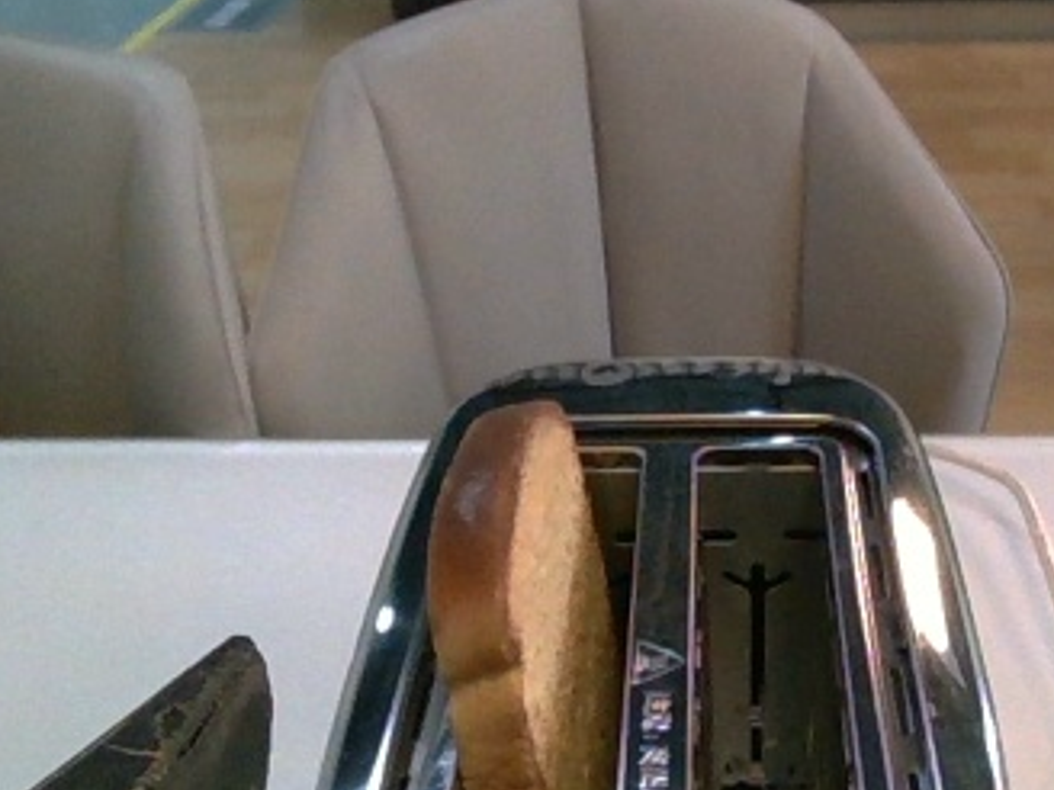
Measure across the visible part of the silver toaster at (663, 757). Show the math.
Real span ≈ 15.2 cm
Endpoints: (329, 757), (1000, 757)
Span in the image = 1000 − 329 = 671 px
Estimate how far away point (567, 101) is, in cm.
87.6
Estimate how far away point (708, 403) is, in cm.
39.9
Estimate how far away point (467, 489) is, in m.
0.305
